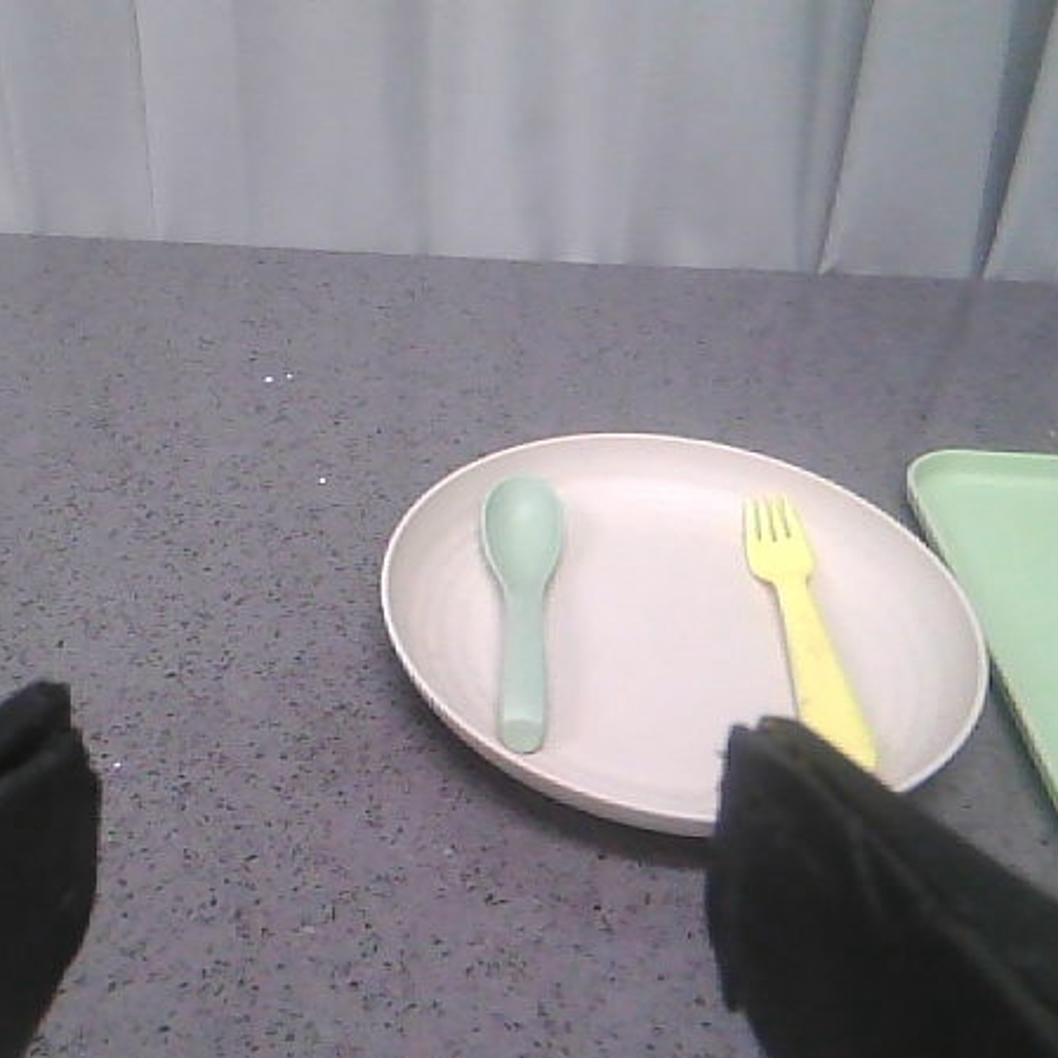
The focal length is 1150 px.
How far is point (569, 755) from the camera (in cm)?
40.9
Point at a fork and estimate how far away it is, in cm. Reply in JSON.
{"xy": [776, 547], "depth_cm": 49.8}
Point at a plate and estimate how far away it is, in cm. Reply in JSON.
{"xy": [668, 653], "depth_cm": 45.5}
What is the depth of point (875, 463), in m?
0.576
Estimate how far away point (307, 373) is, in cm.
63.6
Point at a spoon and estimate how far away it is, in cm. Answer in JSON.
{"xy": [519, 519], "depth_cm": 49.4}
